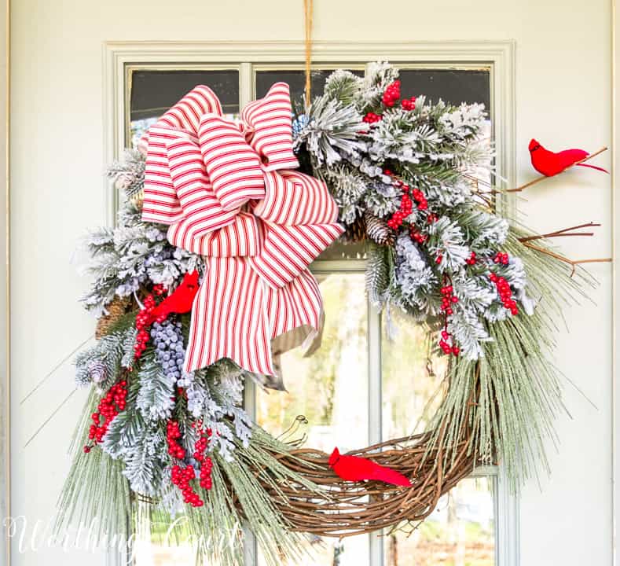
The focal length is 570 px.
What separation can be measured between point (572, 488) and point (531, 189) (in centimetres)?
52

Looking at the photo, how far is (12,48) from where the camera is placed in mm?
960

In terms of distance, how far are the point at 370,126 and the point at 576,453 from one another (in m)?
0.65

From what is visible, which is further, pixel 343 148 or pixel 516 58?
pixel 516 58

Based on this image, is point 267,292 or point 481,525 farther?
point 481,525

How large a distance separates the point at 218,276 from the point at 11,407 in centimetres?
45

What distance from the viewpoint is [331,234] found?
32.6 inches

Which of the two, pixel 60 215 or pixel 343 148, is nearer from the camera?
pixel 343 148

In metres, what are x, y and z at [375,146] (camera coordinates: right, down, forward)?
(0.09, -0.19, 0.82)

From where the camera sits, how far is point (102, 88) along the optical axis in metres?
0.96

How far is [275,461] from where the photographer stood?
86 cm

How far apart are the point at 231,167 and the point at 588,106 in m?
0.63

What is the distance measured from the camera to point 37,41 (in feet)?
3.16

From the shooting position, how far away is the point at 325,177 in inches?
33.6

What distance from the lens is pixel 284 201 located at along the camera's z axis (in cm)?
79

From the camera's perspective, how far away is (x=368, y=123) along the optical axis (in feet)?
2.73

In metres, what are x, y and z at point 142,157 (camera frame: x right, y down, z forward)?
(-0.25, -0.19, 0.85)

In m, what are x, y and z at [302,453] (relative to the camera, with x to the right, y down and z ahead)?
(-0.01, 0.26, 0.88)

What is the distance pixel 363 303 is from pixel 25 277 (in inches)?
22.6

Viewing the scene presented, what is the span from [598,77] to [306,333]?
0.66 metres

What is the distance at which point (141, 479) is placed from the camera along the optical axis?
784mm
